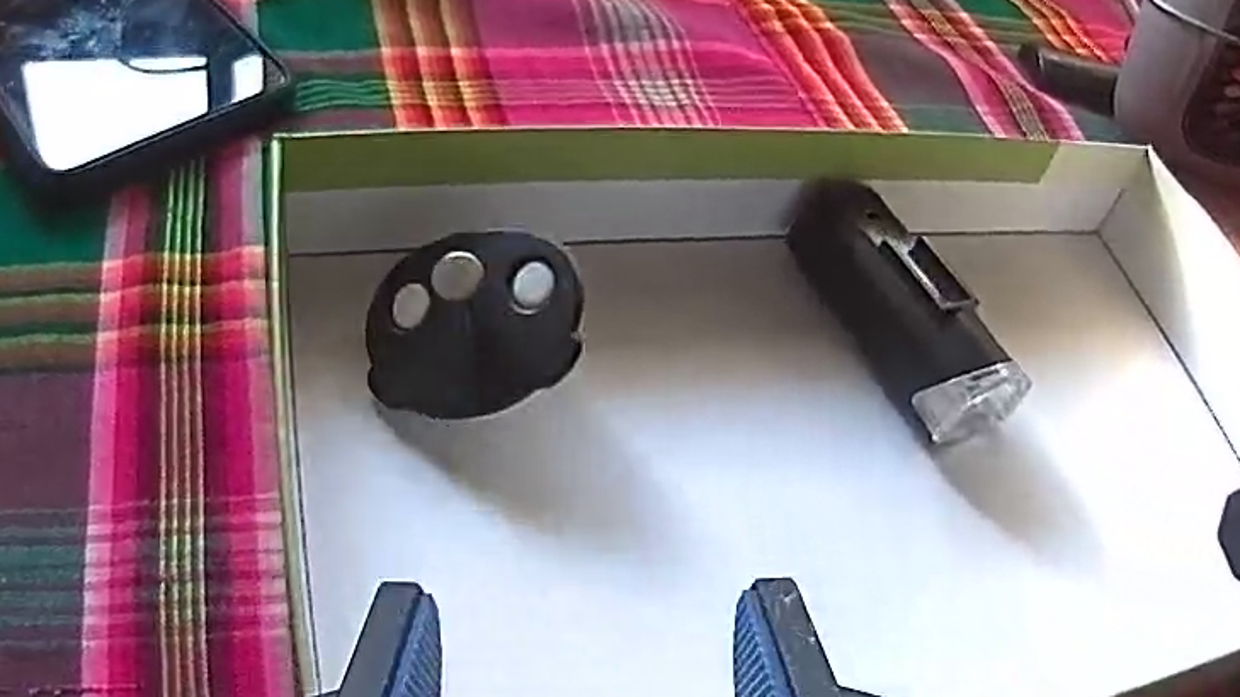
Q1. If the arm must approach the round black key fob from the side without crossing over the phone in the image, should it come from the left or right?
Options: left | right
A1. right

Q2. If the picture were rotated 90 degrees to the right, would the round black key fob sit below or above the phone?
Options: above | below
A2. below

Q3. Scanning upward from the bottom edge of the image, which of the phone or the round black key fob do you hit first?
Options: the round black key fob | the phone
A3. the round black key fob

